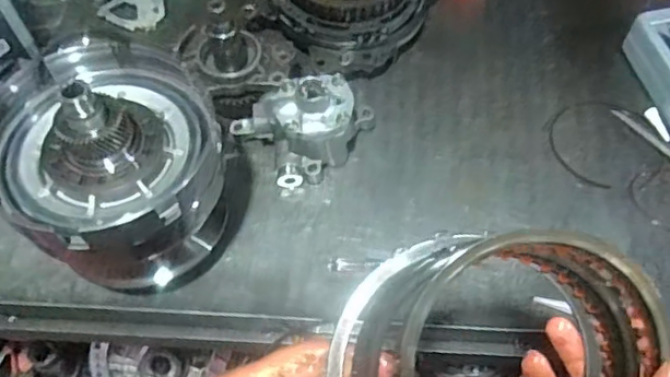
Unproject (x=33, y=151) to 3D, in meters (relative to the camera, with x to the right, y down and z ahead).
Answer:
(-0.235, -0.029, 0.543)

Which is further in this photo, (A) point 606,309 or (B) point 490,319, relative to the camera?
(B) point 490,319

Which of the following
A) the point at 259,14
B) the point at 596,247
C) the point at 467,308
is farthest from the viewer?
the point at 259,14

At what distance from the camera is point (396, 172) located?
689 mm

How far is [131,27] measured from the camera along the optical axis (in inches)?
31.91

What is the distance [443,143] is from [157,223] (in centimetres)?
32.9

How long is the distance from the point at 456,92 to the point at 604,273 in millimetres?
442

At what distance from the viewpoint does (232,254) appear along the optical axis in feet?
2.115

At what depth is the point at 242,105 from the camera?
0.699m

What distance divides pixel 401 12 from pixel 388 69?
0.066m

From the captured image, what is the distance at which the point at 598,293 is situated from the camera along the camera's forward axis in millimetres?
326

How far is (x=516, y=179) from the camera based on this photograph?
67.7cm

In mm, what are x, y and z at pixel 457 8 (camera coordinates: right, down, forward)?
(156, -229, 821)

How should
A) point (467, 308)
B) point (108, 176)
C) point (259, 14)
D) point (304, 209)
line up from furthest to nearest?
point (259, 14) > point (304, 209) > point (467, 308) > point (108, 176)

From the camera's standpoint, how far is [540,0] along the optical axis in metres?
0.827

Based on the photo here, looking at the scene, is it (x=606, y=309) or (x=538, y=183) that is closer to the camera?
(x=606, y=309)

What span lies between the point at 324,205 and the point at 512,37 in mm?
321

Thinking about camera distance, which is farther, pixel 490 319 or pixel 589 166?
pixel 589 166

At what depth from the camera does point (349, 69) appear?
72.8cm

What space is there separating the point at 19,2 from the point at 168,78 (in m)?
0.339

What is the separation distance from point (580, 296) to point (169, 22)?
0.624 metres

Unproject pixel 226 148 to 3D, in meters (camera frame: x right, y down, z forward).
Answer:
(-0.112, -0.042, 0.705)

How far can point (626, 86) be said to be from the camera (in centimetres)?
75.0
